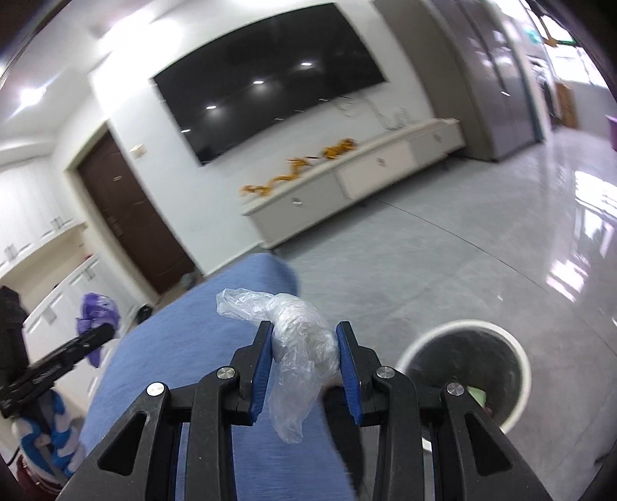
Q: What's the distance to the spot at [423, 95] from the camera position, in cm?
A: 146.4
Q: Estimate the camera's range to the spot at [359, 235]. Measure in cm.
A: 135.8
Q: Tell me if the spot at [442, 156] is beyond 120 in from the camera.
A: no
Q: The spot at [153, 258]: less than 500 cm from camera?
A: yes
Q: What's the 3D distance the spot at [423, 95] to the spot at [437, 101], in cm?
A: 14.6
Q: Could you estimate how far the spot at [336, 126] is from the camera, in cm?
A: 151.1
